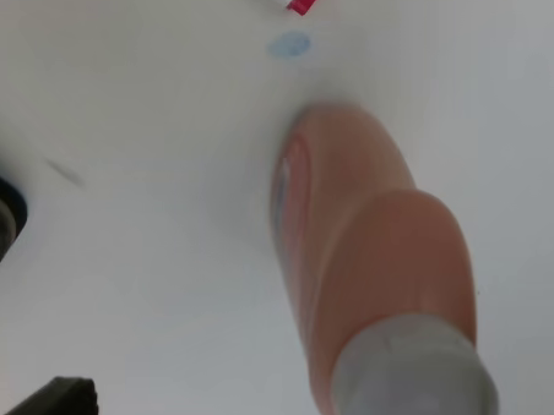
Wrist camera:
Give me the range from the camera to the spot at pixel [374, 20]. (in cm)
20.4

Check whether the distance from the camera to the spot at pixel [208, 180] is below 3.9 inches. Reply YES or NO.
NO

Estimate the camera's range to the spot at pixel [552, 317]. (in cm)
24.9

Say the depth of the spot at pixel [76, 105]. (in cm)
20.6

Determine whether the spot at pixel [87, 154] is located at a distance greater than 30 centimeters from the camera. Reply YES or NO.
NO

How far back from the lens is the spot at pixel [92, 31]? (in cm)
19.9

